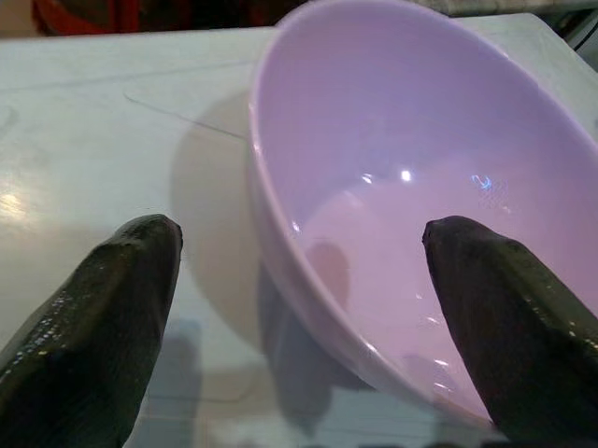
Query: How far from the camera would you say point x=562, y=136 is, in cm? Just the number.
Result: 15.7
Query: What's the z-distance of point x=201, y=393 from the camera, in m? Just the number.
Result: 0.108
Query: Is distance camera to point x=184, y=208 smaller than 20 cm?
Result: yes
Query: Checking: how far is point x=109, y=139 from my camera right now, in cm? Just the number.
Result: 14.0
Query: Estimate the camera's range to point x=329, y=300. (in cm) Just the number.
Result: 7.7
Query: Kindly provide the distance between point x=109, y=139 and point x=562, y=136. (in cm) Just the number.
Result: 18.1
